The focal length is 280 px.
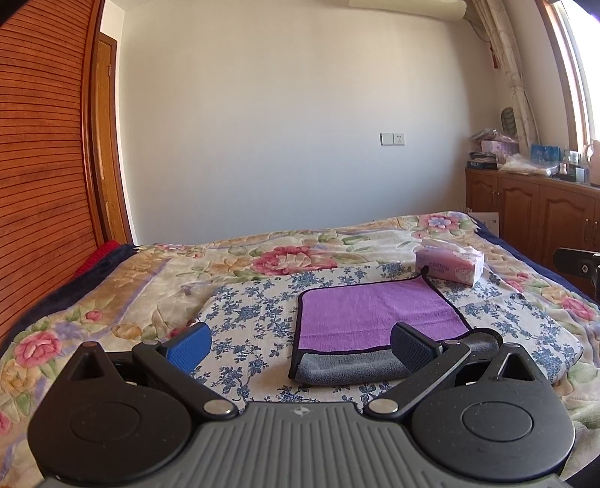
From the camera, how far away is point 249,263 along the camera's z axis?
89.8cm

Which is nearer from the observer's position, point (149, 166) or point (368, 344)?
point (368, 344)

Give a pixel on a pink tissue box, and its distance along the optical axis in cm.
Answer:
(450, 265), 56.6 cm

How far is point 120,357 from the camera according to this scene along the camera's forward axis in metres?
0.084

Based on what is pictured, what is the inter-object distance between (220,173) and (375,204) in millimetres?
1069

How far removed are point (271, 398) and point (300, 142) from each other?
1.663 metres

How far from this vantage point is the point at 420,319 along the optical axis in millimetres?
441

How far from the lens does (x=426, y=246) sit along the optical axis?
2.148ft

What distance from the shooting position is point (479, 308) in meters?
0.445

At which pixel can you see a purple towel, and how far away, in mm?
(375, 315), 476 mm

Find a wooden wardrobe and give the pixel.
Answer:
[38,188]

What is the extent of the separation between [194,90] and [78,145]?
3.651ft

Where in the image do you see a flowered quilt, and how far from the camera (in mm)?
(263,255), 944 mm

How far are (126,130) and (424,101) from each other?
2.151 m

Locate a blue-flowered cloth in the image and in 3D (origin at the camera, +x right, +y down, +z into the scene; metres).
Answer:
(255, 312), at (-0.094, 0.103, 0.546)

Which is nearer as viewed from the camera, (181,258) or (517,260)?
(517,260)

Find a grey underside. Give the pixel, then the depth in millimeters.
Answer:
(345, 370), 333 millimeters

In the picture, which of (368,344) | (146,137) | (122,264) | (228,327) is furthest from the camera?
(146,137)

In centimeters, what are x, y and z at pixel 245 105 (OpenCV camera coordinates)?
(-36.9, -100.4, 159.5)

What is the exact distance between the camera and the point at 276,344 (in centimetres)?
43.1

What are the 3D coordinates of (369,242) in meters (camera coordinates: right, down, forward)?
(0.239, -0.062, 0.977)

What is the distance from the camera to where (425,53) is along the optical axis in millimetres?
1452

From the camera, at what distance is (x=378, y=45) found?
1447 mm
